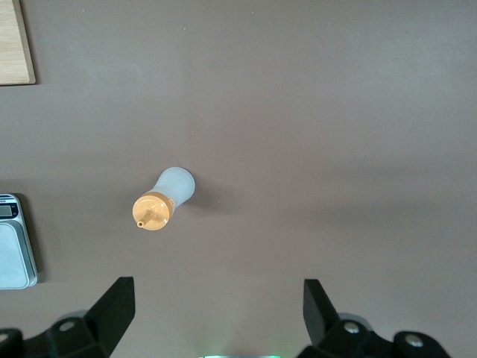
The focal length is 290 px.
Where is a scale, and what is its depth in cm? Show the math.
Location: (19, 275)
Endpoints: (18, 200), (18, 289)
Size in pixels = 289 - 200 = 89 px
Actual size ≈ 18.6 cm
Depth = focal length * actual size / size in pixels = 290 * 18.6 / 89 = 60.6 cm
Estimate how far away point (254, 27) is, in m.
0.49
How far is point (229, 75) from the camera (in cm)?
50.8
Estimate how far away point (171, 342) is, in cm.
65.5
